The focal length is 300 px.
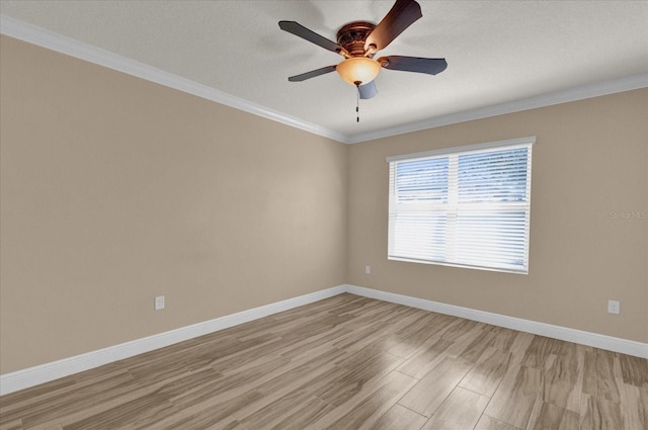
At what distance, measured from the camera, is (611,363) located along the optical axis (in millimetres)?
2586

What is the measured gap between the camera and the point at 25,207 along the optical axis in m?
2.15

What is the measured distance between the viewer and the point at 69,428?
68.6 inches

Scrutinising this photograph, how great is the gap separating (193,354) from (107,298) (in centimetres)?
88

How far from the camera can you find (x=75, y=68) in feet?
7.72

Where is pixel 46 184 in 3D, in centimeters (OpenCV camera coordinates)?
(-209, -23, 223)

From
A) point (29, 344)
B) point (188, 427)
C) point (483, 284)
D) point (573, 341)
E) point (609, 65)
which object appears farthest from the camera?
point (483, 284)

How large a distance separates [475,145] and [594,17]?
69.2 inches

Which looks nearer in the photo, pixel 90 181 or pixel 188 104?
pixel 90 181

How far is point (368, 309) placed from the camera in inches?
161

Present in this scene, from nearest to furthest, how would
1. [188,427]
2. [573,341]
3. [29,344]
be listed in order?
1. [188,427]
2. [29,344]
3. [573,341]

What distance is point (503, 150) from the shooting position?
11.5 feet

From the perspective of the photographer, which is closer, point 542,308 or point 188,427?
point 188,427

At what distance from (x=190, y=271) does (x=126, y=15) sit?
219cm

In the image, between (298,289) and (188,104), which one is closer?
(188,104)

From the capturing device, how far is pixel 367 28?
2033 millimetres

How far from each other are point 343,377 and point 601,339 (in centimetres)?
261

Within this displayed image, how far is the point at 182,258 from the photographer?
117 inches

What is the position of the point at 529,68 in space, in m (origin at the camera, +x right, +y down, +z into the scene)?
(1.81, -1.30, 2.62)

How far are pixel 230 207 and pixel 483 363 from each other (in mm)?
2931

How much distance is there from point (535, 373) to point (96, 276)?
12.1ft

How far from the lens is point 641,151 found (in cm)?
273

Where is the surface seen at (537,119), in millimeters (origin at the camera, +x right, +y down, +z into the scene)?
(2351, -1050, 3271)
